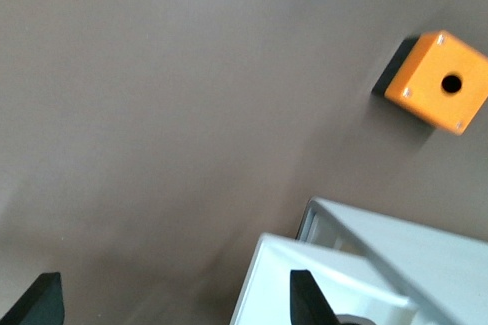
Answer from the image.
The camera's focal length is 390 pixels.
Q1. Estimate the orange box's real width, not how big it looks in the image. Tell me briefly.
A1. A gripper closing on the orange box needs an opening of about 9.7 cm.

Q2. The orange box is how far from the camera? Tell me briefly.
A2. Measured from the camera, the orange box is 37.3 cm away.

